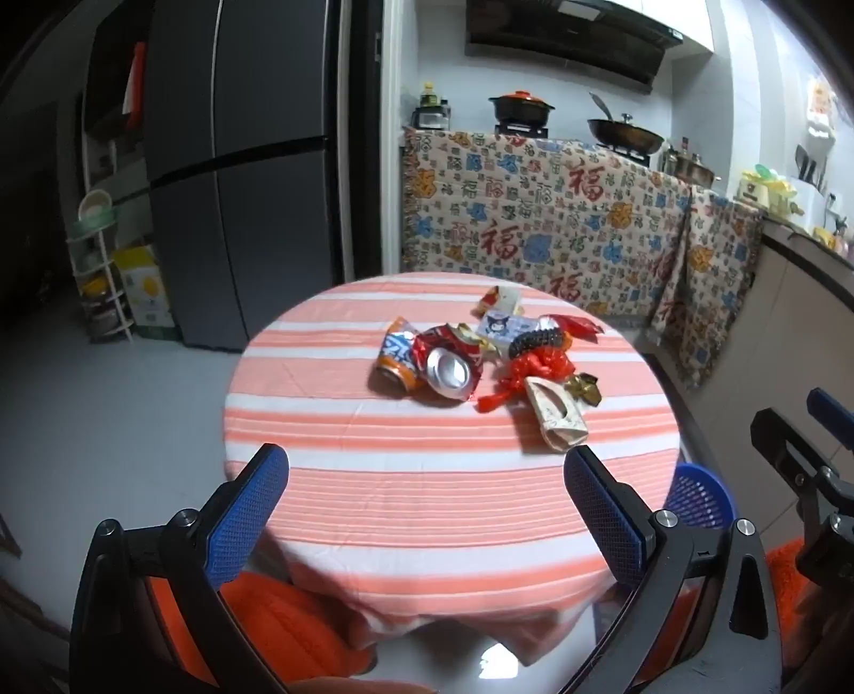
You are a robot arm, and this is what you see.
Looking from the camera, should the label 'the crumpled orange-and-blue can seen at x=395, y=358 is on the right of the crinkled gold foil wrapper seen at x=585, y=387' be rejected?
A) no B) yes
B
If this photo were rotated 90 degrees counterclockwise, would the crinkled gold foil wrapper seen at x=585, y=387 be below or above the crumpled orange-and-blue can seen at x=395, y=358?
A) below B) above
B
